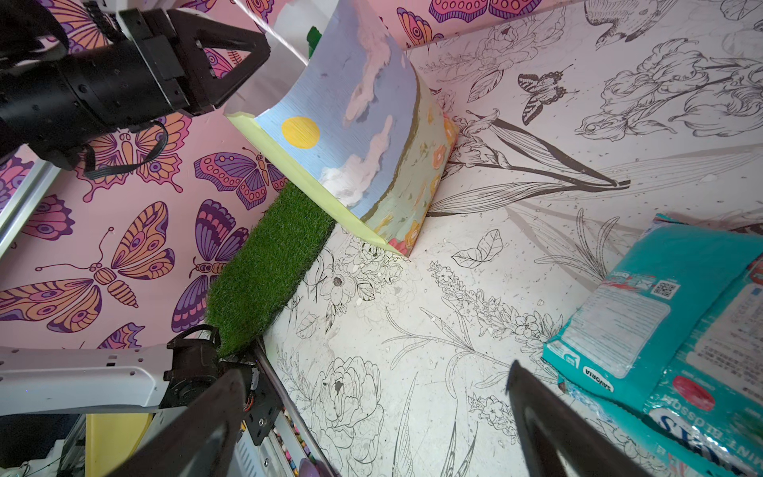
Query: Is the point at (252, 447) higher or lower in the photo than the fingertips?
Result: lower
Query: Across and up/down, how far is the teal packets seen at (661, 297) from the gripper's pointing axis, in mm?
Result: 205 millimetres right, 37 millimetres down
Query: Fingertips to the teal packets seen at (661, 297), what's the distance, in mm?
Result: about 226 millimetres
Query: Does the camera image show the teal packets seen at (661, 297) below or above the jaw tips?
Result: above
